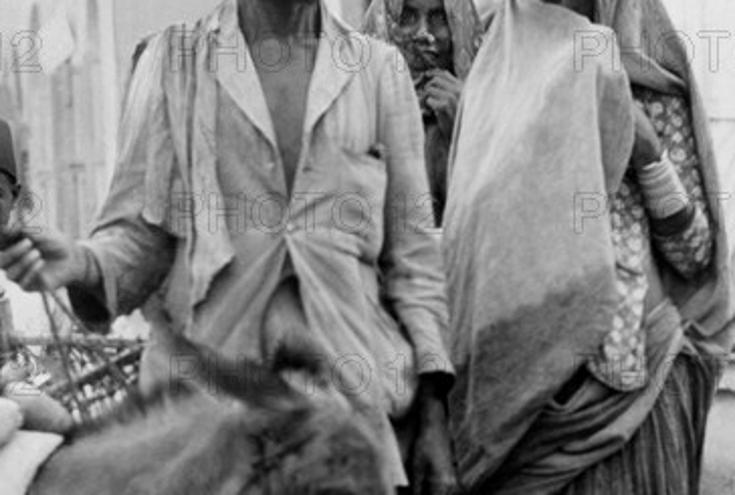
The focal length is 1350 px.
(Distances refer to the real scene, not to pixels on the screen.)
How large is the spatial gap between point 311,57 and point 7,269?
0.81 m

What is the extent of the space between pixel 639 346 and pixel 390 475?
138cm

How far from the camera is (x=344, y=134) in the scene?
9.08 ft

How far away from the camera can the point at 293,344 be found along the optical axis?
2390 millimetres

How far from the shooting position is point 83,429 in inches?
99.0

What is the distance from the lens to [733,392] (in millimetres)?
7256

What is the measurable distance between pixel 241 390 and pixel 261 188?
60cm

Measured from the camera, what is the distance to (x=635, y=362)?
354cm

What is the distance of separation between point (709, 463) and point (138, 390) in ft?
17.8

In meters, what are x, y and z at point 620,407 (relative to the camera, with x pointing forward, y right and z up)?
(3.54, 0.67, -0.42)

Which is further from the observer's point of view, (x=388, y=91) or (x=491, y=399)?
(x=491, y=399)

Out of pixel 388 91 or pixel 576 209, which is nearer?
pixel 388 91

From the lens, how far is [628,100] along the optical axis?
3.50 m

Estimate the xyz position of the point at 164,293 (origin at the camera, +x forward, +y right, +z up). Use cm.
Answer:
(281, -42, -10)

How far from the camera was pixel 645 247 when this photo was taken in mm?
3653

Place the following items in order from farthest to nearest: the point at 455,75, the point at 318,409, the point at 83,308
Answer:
the point at 455,75 → the point at 83,308 → the point at 318,409

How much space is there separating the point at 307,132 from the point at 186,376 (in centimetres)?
58

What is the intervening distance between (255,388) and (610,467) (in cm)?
159

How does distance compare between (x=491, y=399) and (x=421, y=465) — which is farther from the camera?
(x=491, y=399)

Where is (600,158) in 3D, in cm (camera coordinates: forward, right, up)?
(343, 59, 23)

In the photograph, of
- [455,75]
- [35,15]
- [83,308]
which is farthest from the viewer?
[35,15]

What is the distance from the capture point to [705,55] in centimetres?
602

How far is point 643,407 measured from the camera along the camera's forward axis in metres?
3.55
